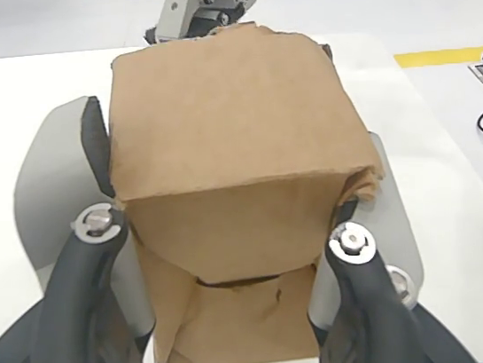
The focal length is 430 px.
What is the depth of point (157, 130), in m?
0.120
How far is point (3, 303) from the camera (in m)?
0.319
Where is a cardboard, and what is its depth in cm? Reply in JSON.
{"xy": [238, 137], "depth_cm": 11.6}
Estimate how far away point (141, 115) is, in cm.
12.4
